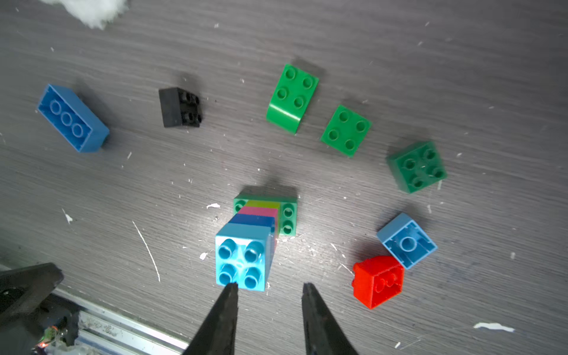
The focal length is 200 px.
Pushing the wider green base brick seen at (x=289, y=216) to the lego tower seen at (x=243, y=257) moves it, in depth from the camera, closer
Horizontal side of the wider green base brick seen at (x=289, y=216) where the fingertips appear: left
